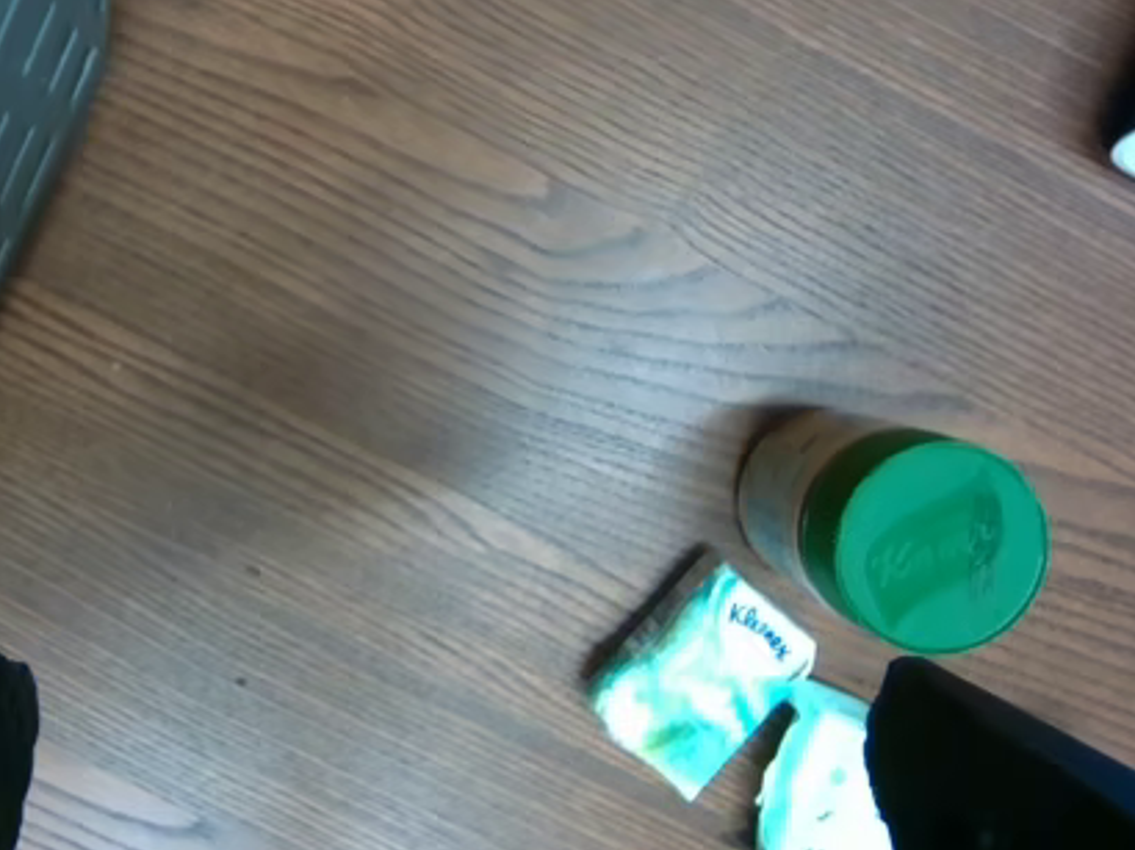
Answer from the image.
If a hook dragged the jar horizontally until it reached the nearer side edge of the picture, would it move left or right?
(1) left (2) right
2

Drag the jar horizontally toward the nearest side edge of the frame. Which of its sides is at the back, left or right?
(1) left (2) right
1

